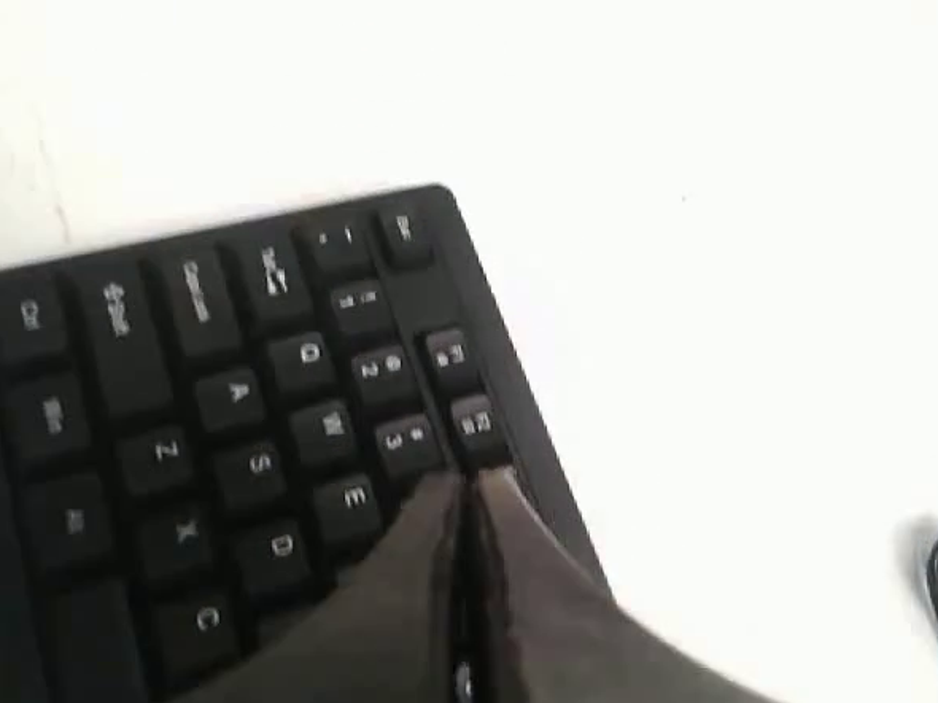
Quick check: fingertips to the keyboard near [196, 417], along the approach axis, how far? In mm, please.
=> 68
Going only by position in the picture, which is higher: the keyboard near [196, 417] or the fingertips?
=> the keyboard near [196, 417]
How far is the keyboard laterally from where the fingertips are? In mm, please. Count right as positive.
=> -61
